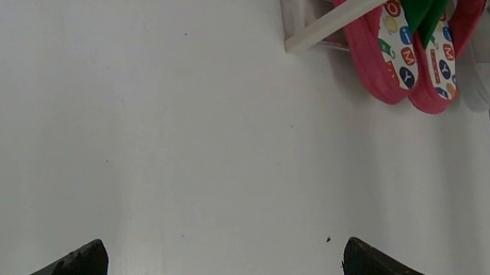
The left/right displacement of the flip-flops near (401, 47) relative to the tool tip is 21 cm to the right.
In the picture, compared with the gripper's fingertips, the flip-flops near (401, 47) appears higher.
